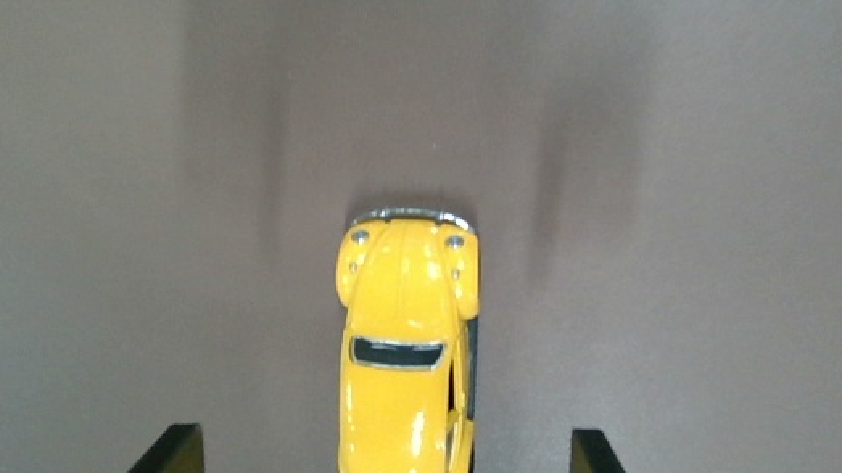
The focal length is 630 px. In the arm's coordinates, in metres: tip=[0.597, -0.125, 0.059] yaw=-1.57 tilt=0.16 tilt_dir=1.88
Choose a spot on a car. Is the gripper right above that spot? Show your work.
Car: at (404, 370)
Spot straight below the gripper: (411, 394)
Error right in the image ~ -0.002 m
Error up in the image ~ 0.007 m
Image right, in the arm's axes = (cos(yaw), sin(yaw)) = (cos(-1.57), sin(-1.57)) = (0.001, -1.000)
Image up, in the arm's axes = (-sin(yaw), cos(yaw)) = (1.000, 0.001)
Move = error right * image right + error up * image up = -0.002 * (0.001, -1.000) + 0.007 * (1.000, 0.001) = (0.007, 0.002) m
Goal = tip + move = (0.597, -0.125) + (0.007, 0.002) = (0.604, -0.123) m
Distance to move = sqrt(0.007**2 + 0.002**2) = 0.007 m
Lined up (within 0.02 m)? 0.007 < 0.02, so yes
